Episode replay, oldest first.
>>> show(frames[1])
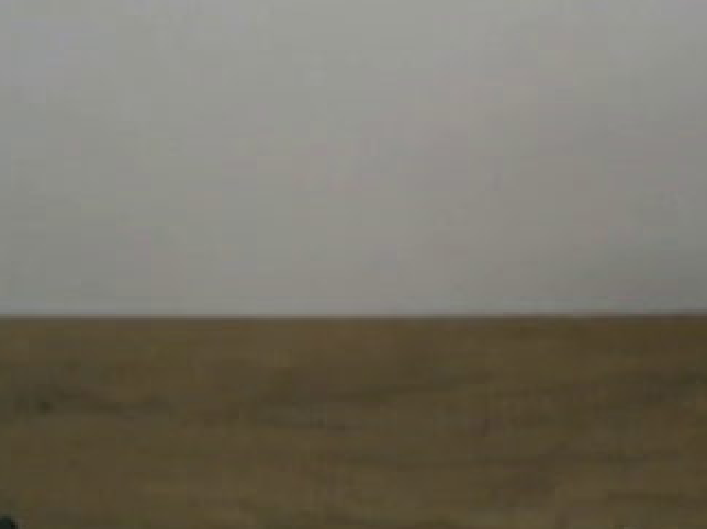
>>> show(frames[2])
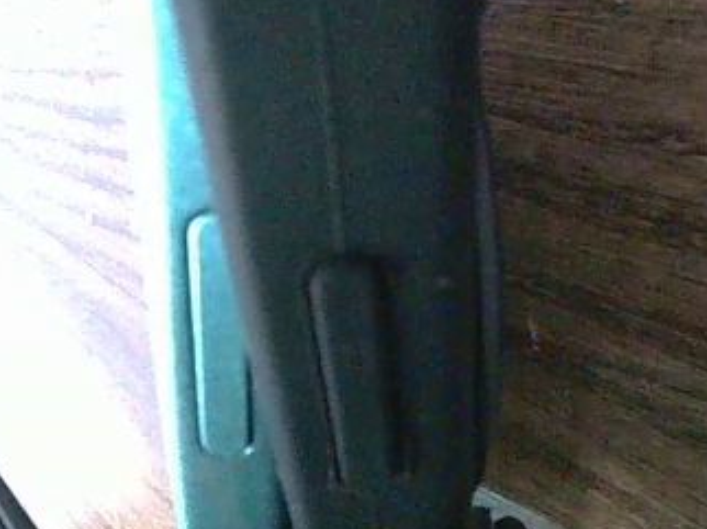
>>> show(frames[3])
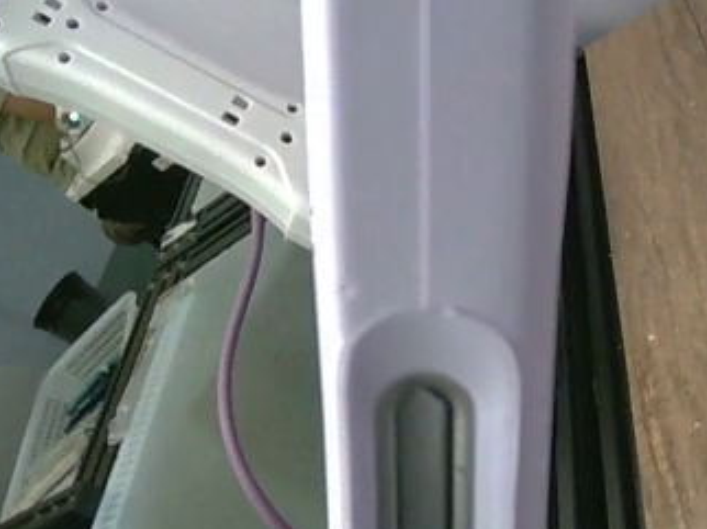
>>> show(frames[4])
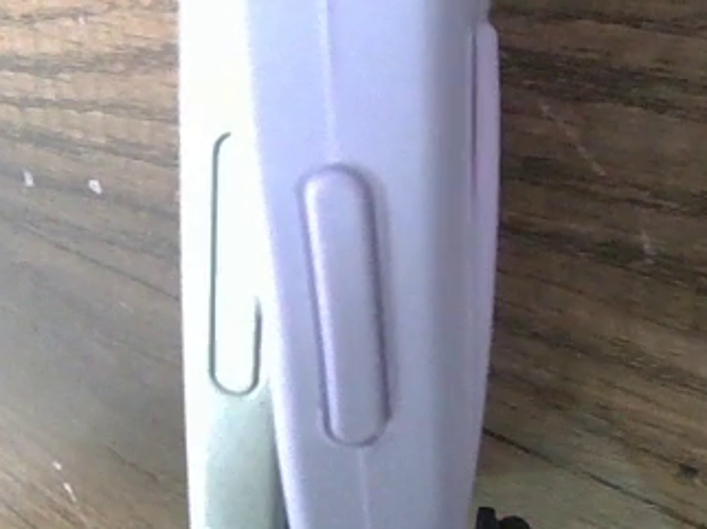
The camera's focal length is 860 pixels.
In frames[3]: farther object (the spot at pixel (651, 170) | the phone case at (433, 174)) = spot at pixel (651, 170)
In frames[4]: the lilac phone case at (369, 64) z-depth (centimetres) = 4.6
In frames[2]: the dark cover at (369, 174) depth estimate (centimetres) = 4.5
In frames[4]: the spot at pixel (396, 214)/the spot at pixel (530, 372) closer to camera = spot at pixel (396, 214)
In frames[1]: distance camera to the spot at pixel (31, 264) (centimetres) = 70.6
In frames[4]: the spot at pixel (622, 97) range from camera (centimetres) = 10.1
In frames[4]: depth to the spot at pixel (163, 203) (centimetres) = 18.3
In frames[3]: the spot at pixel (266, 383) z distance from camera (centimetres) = 71.8
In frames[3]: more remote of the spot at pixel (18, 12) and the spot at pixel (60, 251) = spot at pixel (60, 251)
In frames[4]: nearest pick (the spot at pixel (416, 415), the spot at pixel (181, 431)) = spot at pixel (416, 415)
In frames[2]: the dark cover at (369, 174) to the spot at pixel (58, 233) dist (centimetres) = 24.8
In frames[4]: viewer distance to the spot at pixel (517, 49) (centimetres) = 11.0
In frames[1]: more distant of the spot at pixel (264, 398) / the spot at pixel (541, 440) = spot at pixel (264, 398)
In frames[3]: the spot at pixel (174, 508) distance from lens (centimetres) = 70.7
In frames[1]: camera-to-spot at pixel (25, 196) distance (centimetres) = 64.9
